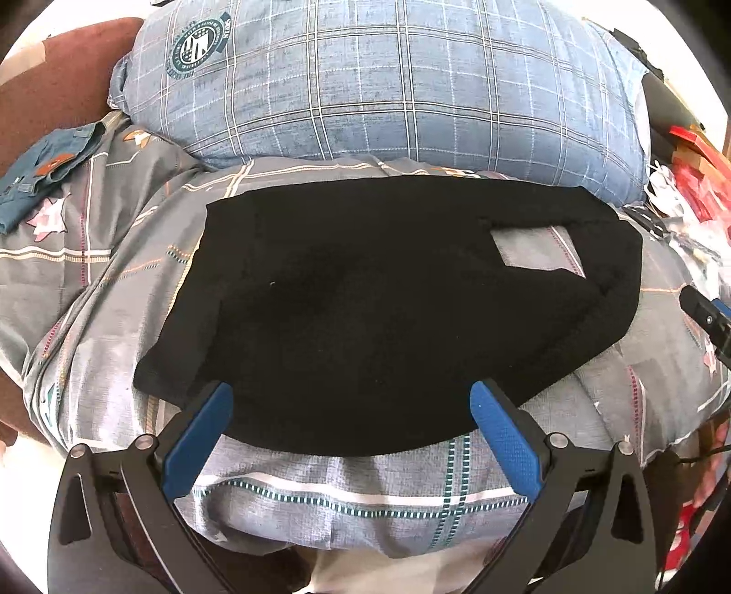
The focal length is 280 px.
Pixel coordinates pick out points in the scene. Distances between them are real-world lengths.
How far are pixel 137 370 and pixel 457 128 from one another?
56.6 cm

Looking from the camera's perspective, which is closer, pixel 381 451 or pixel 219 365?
pixel 381 451

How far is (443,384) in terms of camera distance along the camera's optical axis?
177 mm

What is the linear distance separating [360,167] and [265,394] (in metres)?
0.352

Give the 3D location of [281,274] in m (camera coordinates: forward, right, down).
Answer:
(0.238, -0.062, -0.021)

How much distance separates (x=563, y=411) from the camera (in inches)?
6.53

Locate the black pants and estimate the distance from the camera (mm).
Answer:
(366, 297), 222 mm

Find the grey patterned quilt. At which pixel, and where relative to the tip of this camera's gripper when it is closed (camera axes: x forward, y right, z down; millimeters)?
[366,498], offset (15, 9, 92)

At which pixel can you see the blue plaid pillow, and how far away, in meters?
[389,92], 0.384 meters

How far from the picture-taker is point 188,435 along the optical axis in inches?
2.67

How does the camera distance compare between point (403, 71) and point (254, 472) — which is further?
point (403, 71)

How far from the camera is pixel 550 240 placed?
0.274 m

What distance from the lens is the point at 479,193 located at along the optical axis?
30.9 centimetres

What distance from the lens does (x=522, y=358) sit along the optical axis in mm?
180

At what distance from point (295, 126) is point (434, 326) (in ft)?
1.399

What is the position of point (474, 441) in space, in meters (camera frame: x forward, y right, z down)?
(0.164, 0.084, 0.099)

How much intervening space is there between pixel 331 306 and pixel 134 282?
0.789 feet

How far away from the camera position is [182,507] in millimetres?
135

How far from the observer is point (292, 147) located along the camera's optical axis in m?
0.448

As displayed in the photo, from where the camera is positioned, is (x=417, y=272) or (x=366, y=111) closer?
(x=417, y=272)
